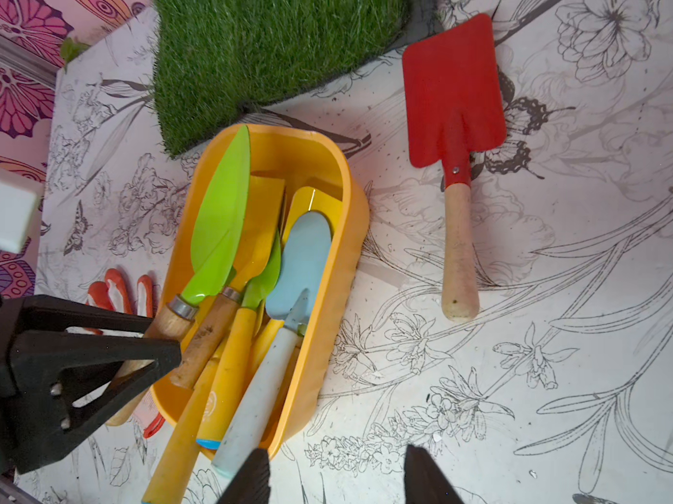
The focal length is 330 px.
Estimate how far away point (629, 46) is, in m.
0.201
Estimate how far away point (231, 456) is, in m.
0.212
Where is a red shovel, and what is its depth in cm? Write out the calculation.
Pixel: (456, 120)
Edges: (449, 30), (470, 319)
Apparent size = √((470 − 449)² + (319 − 30)²) = 290 px
True size ≈ 20.0 cm
Depth = focal length × true size / apparent size = 330 × 20.0 / 290 = 22.8 cm
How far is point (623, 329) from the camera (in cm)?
19.1
